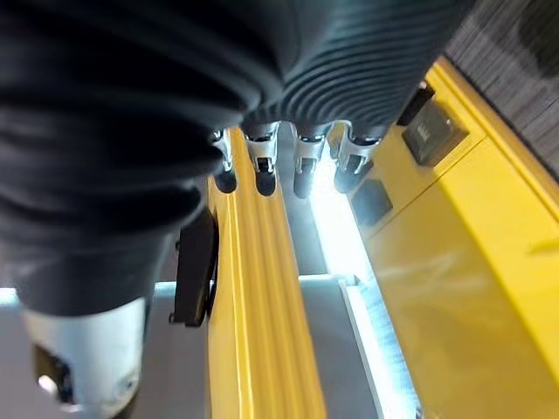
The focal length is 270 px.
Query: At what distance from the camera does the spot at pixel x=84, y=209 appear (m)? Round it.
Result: The camera depth at the spot at pixel x=84, y=209 is 0.07 meters.
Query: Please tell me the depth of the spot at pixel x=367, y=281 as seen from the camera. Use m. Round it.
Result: The spot at pixel x=367, y=281 is at a depth of 1.07 meters.
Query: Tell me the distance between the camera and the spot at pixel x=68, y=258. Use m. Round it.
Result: The range from the camera to the spot at pixel x=68, y=258 is 0.07 meters.
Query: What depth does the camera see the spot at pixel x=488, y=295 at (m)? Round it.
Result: The distance between the lens and the spot at pixel x=488, y=295 is 0.52 meters.
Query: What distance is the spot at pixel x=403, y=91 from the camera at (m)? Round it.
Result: The distance from the camera to the spot at pixel x=403, y=91 comes out to 0.08 meters.
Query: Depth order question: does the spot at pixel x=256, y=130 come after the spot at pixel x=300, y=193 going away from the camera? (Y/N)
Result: N.
